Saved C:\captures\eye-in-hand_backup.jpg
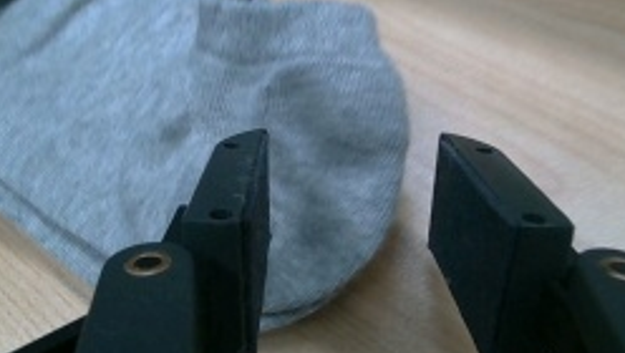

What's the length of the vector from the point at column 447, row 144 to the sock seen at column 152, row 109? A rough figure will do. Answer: It comes to 0.07 m.
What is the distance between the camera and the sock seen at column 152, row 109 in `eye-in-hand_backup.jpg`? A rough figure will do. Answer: 0.13 m.
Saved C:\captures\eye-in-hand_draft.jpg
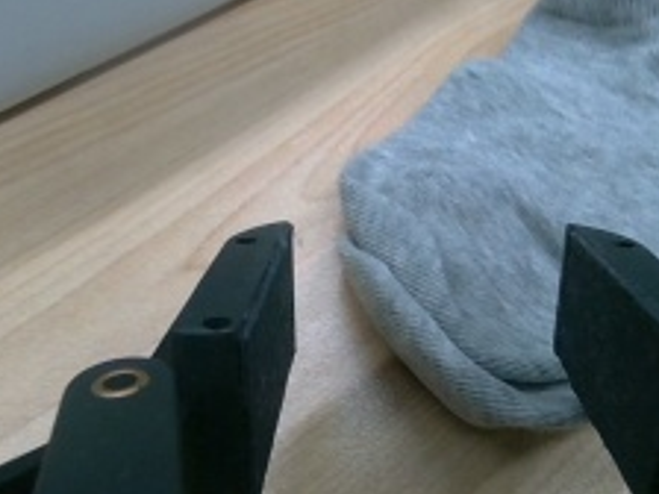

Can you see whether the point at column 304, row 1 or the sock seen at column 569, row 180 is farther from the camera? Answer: The point at column 304, row 1 is deeper.
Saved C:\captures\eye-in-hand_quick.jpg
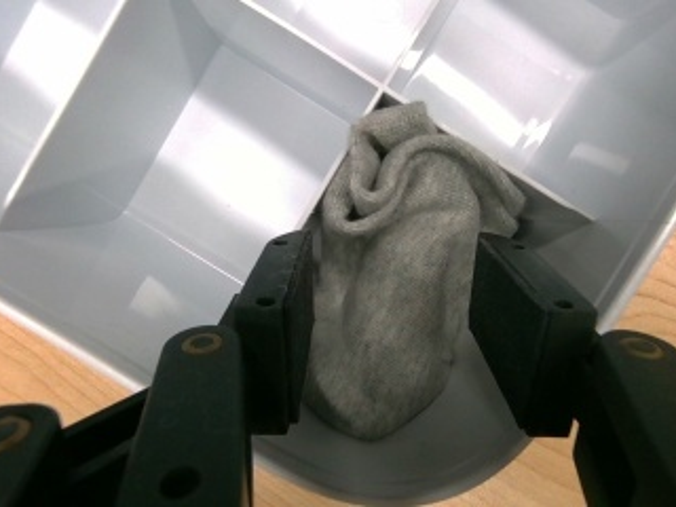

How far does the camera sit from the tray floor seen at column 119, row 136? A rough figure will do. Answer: Estimated at 0.14 m.
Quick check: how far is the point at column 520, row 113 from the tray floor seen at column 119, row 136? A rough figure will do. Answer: About 0.13 m apart.
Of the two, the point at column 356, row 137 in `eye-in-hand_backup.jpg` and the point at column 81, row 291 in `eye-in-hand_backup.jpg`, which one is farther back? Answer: I think the point at column 81, row 291 in `eye-in-hand_backup.jpg`.
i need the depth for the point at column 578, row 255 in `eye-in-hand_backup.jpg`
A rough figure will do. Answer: 0.07 m or so.
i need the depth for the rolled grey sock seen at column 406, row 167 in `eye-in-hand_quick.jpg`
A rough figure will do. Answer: The camera is 0.09 m from the rolled grey sock seen at column 406, row 167 in `eye-in-hand_quick.jpg`.
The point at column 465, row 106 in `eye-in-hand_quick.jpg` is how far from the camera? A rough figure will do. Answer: It's about 0.16 m away.
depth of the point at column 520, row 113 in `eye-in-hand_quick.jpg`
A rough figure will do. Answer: I'd say 0.16 m.
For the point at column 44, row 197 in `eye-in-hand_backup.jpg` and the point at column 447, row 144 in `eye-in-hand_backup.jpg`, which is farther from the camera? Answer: the point at column 44, row 197 in `eye-in-hand_backup.jpg`
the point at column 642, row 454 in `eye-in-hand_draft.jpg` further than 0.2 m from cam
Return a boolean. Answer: false
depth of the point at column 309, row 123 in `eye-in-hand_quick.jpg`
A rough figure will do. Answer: Maybe 0.16 m.
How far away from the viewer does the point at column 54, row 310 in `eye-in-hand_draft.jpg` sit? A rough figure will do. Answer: I'd estimate 0.13 m.
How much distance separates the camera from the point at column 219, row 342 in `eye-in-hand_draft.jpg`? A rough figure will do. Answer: That's 0.07 m.
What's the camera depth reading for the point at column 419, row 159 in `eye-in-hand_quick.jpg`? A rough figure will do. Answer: Close to 0.09 m.
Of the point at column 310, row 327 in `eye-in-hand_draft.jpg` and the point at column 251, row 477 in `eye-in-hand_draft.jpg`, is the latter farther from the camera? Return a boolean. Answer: false
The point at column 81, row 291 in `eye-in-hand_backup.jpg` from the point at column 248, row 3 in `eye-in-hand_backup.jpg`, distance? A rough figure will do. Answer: Approximately 0.07 m.
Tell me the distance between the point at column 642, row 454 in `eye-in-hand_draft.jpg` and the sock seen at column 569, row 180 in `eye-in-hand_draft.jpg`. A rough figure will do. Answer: About 0.07 m, straight-line.
